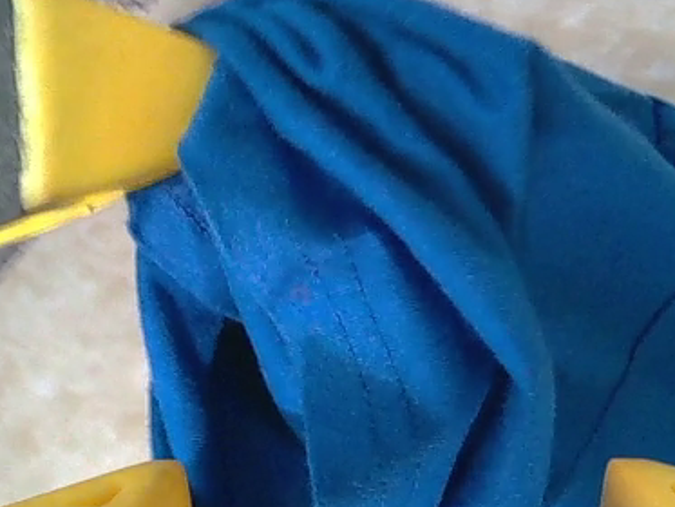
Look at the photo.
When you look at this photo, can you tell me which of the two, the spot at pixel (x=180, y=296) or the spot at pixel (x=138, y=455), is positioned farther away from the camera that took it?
spot at pixel (x=138, y=455)
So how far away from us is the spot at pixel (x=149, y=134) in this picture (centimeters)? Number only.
11.5
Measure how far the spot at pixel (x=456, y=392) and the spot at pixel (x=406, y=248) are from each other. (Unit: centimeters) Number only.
2.4
